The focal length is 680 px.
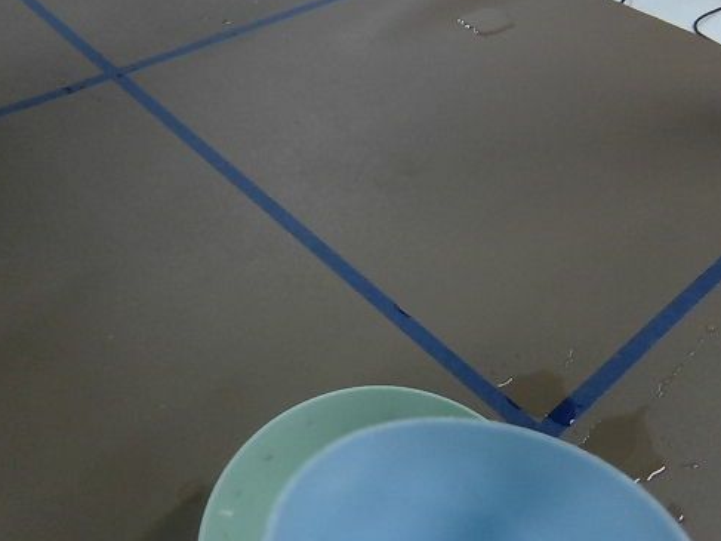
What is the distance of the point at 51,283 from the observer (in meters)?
0.36

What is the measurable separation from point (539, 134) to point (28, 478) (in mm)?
362

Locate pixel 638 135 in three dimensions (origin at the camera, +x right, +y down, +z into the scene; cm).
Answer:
(19.0, -9.2, 46.3)

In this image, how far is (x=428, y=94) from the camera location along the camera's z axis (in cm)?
49.9

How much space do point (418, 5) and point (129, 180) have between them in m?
0.31

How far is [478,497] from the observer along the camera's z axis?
0.514 ft

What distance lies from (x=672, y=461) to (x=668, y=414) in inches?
0.98

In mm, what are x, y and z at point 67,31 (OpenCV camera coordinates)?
(-231, -188, 558)

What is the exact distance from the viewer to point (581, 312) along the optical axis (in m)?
0.35

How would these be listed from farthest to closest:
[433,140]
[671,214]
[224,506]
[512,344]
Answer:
[433,140] → [671,214] → [512,344] → [224,506]

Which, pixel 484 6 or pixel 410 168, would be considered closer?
pixel 410 168

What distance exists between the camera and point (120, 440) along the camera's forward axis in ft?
0.98

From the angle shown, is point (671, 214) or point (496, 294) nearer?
point (496, 294)

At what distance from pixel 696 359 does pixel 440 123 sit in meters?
0.23

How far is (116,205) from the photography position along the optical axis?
0.41 m

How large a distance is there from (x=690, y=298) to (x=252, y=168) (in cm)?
26.8

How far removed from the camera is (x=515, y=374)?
323 millimetres

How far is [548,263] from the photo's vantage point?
1.235ft

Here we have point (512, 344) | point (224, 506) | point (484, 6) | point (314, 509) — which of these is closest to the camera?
point (314, 509)

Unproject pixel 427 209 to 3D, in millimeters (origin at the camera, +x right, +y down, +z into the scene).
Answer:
(40, -36, 408)

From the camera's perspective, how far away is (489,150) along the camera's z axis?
0.45 m

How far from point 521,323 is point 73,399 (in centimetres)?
21.8

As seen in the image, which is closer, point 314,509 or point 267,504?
point 314,509
